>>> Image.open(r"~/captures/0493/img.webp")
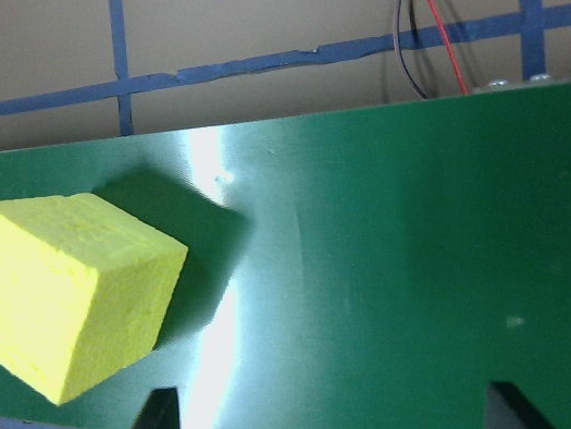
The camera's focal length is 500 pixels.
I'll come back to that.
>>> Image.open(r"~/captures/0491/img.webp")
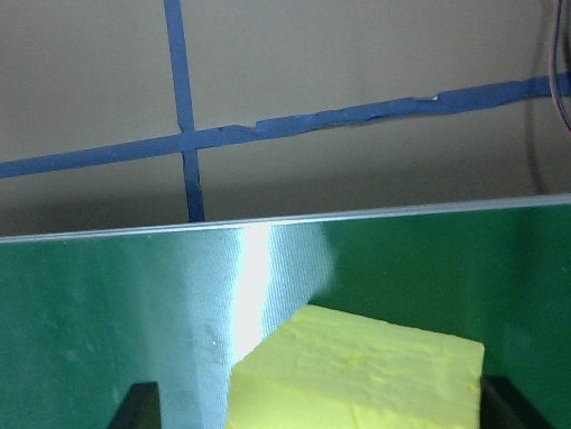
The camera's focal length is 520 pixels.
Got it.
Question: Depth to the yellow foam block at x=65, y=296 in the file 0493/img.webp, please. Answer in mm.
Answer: The range from the camera to the yellow foam block at x=65, y=296 in the file 0493/img.webp is 188 mm.

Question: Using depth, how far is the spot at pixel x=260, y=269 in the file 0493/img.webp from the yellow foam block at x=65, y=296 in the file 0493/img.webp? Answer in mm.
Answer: The yellow foam block at x=65, y=296 in the file 0493/img.webp lies at a distance from the spot at pixel x=260, y=269 in the file 0493/img.webp of about 78 mm.

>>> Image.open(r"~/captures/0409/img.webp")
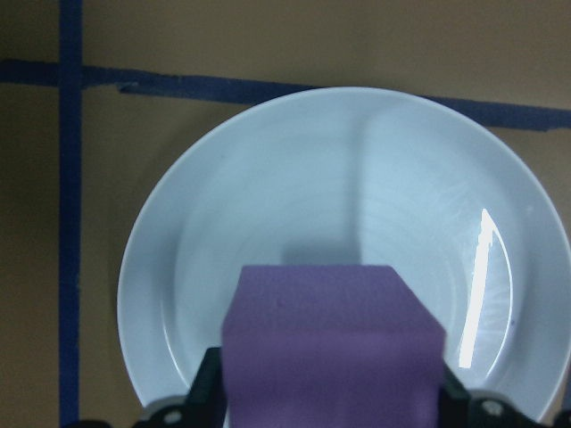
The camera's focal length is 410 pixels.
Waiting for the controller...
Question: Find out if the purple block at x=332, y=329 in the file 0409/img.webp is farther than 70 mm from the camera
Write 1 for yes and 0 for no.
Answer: 1

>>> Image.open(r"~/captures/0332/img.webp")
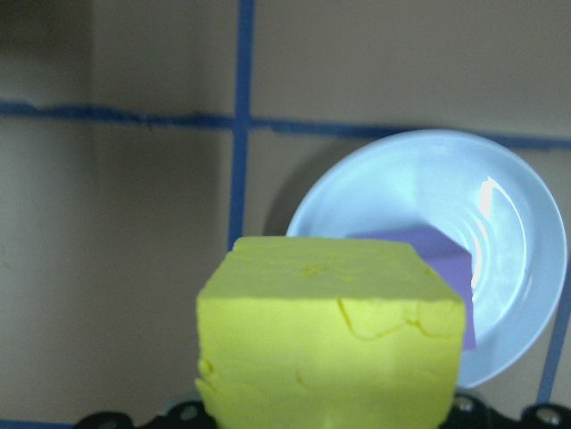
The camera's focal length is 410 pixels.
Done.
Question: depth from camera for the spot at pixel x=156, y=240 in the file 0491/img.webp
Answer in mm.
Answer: The spot at pixel x=156, y=240 in the file 0491/img.webp lies at roughly 210 mm from the camera.

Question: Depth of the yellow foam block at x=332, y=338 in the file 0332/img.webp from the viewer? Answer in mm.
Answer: The range from the camera to the yellow foam block at x=332, y=338 in the file 0332/img.webp is 94 mm.

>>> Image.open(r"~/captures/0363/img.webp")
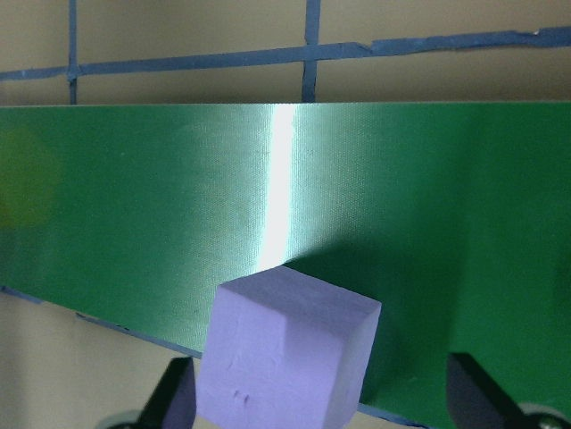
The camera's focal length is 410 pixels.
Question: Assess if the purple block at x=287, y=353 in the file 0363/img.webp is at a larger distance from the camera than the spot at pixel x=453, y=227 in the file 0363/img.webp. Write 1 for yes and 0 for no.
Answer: 0

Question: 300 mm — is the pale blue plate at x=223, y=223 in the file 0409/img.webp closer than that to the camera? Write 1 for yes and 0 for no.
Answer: 1

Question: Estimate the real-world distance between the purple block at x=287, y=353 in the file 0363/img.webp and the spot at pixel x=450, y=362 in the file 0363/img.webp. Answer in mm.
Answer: distance from the purple block at x=287, y=353 in the file 0363/img.webp to the spot at pixel x=450, y=362 in the file 0363/img.webp is roughly 58 mm

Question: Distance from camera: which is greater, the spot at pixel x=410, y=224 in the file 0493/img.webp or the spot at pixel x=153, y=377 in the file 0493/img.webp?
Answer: For the spot at pixel x=410, y=224 in the file 0493/img.webp versus the spot at pixel x=153, y=377 in the file 0493/img.webp, the deeper object is the spot at pixel x=153, y=377 in the file 0493/img.webp.

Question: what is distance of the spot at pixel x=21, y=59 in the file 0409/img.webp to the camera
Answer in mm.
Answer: The depth of the spot at pixel x=21, y=59 in the file 0409/img.webp is 182 mm.

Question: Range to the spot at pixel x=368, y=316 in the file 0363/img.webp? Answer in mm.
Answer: The estimated depth of the spot at pixel x=368, y=316 in the file 0363/img.webp from the camera is 179 mm.

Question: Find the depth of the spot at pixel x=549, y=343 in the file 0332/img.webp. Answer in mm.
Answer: From the lens, the spot at pixel x=549, y=343 in the file 0332/img.webp is about 324 mm away.

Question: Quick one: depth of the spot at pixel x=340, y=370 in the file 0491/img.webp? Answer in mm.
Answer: Measured from the camera, the spot at pixel x=340, y=370 in the file 0491/img.webp is 141 mm away.

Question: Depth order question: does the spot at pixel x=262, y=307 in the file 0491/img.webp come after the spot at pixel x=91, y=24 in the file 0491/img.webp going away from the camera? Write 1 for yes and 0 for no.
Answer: 0

